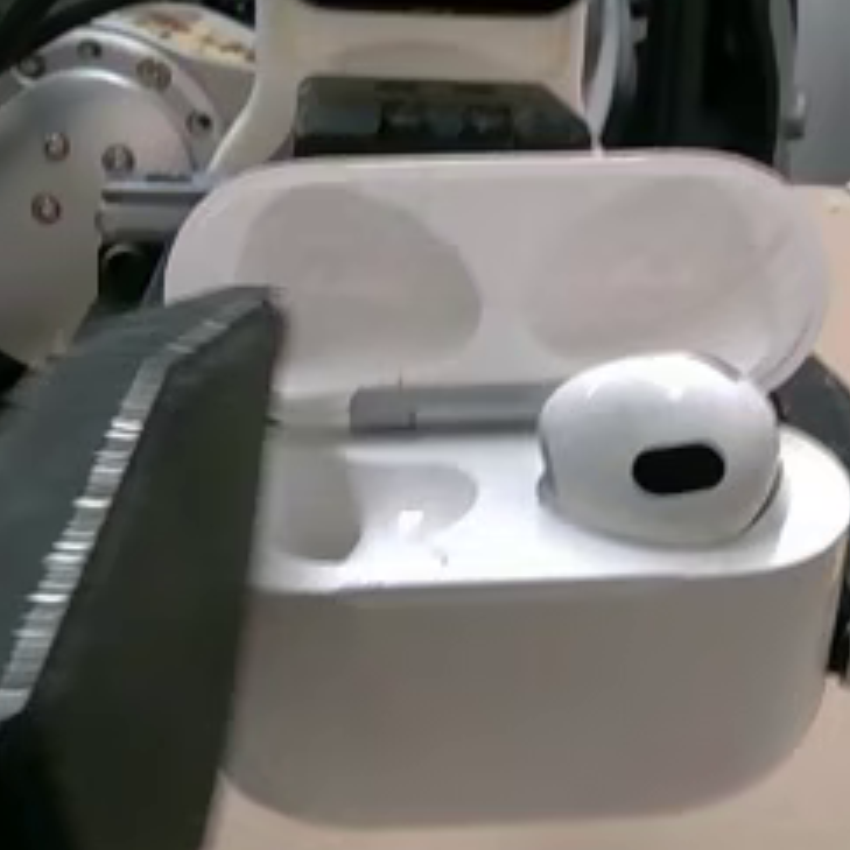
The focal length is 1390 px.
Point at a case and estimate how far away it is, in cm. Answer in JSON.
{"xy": [456, 652], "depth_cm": 10.4}
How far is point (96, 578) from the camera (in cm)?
6.3
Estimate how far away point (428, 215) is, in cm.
13.2
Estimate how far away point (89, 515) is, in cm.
6.6
